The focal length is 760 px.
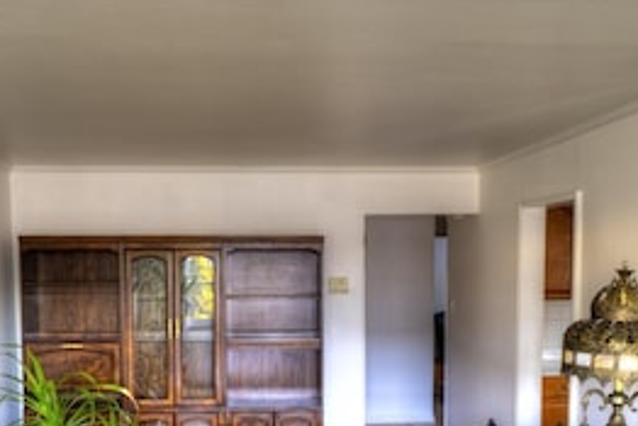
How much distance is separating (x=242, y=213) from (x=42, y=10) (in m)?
3.74

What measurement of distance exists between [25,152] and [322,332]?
2552 millimetres

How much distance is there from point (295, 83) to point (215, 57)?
1.71 ft

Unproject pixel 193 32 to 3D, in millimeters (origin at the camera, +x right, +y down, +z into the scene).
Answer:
(-418, -576, 2607)

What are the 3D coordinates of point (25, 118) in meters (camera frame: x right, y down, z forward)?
(-1.55, -0.48, 4.06)

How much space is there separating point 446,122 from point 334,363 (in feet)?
8.21

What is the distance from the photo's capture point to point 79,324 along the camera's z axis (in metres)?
5.75

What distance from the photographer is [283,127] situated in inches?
174

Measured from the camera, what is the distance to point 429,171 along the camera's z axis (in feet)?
20.7

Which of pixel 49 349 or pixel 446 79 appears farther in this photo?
pixel 49 349

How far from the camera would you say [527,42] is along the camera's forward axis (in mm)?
2835

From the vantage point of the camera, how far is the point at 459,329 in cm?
674

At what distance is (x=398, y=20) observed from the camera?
2526mm

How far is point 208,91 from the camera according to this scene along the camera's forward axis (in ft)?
11.3

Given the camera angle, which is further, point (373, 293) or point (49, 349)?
point (373, 293)

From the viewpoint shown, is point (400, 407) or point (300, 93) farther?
point (400, 407)

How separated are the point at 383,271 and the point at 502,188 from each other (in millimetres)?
2579

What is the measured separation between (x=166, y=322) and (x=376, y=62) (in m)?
3.32

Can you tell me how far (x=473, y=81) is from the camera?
3388mm

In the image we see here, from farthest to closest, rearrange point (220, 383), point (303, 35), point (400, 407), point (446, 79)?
point (400, 407) > point (220, 383) > point (446, 79) > point (303, 35)

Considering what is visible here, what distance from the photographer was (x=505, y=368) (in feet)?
17.9

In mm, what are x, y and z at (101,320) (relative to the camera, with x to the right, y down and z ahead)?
(-1689, 833, 5755)

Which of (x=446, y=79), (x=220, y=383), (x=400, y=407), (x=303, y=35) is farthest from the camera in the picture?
(x=400, y=407)
